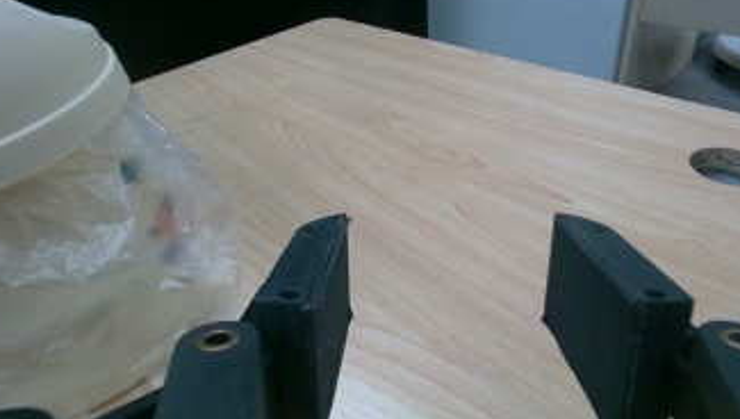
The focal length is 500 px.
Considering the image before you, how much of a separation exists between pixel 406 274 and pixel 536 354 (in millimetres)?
83

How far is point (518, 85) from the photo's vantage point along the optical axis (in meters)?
0.45

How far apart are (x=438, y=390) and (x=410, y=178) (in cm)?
16.8

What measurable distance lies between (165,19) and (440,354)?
130.6 centimetres

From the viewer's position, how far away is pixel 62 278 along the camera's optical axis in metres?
0.19

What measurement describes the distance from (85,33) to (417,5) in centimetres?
171.3

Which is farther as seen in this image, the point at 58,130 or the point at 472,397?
the point at 472,397

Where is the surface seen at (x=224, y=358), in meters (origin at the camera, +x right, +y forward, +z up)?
(-0.019, 0.065, -0.019)

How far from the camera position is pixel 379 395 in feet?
0.72

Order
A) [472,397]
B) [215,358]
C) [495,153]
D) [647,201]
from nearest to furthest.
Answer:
[215,358], [472,397], [647,201], [495,153]

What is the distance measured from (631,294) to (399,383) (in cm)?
17.0

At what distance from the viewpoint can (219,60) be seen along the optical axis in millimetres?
604

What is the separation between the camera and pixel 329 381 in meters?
0.08

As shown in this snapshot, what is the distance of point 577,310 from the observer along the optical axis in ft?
0.28

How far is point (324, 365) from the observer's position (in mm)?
78

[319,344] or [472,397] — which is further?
[472,397]

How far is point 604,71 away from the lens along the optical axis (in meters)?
1.46

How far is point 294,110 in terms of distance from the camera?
0.47m

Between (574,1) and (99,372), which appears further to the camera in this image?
(574,1)

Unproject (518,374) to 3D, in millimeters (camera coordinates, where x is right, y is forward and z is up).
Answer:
(67, 217, -75)

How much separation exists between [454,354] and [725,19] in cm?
136.4

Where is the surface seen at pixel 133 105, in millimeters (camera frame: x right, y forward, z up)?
(-100, 220, 44)

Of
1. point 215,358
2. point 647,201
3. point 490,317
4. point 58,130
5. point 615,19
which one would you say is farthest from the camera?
point 615,19
